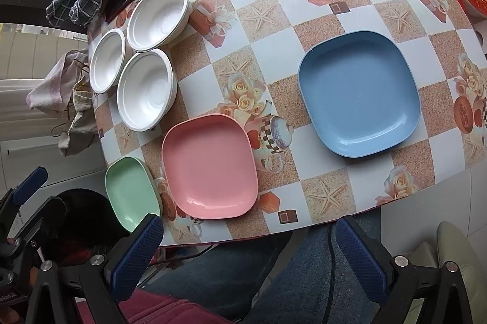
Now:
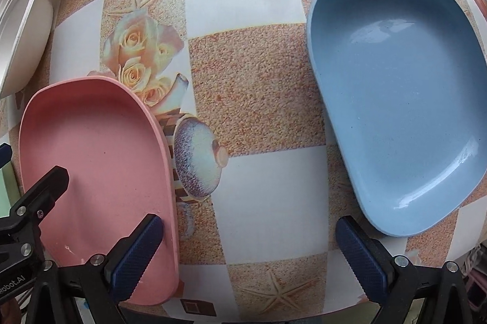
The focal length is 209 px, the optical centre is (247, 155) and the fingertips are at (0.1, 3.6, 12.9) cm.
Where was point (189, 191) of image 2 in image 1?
[279, 147]
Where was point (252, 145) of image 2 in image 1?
[302, 122]
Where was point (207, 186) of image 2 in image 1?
[287, 142]
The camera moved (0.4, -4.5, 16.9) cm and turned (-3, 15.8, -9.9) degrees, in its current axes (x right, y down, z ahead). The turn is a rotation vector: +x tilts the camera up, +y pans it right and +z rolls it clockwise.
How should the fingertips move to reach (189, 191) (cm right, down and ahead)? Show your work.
In image 1: (279, 147)
Lens distortion: small
Without the rotation = (279, 147) rotated by (3, -15.8, 9.9) degrees = (223, 137)
Parallax in y = 137 − 191 = -54 px
Pixels from centre = 137 − 155 = -18 px
Depth = (focal length × move down − pixels from centre × move ahead) / parallax = (209 × (-4.5) − (-18) × 16.9) / (-54) = (-940.5 − (-304.2)) / (-54) = -636.3 / (-54) = 11.8 cm
Right of the camera = (x − centre x) × depth / focal length = (189 − 247) × 11.8 / 209 = -3.3 cm
Down from the camera = (y − centre y) × depth / focal length = (191 − 155) × 11.8 / 209 = 2.0 cm
From the fingertips = (right, down, depth) − fingertips = (-3.3, 2.0, 11.8) − (0.1, 3.6, 12.9) = (-3.4, -1.6, -1.1) cm
Between the fingers? maybe
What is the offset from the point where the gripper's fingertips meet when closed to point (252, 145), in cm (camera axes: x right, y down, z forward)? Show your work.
In image 1: (302, 122)
Lens distortion: too large to triangulate
Depth by eye ≈ 11.8 cm
Right of the camera = (x − centre x) × depth / focal length = (252 − 247) × 11.8 / 209 = 0.3 cm
Down from the camera = (y − centre y) × depth / focal length = (145 − 155) × 11.8 / 209 = -0.6 cm
From the fingertips = (right, down, depth) − fingertips = (0.3, -0.6, 11.8) − (0.1, 3.6, 12.9) = (0.2, -4.2, -1.1) cm
Between the fingers? no
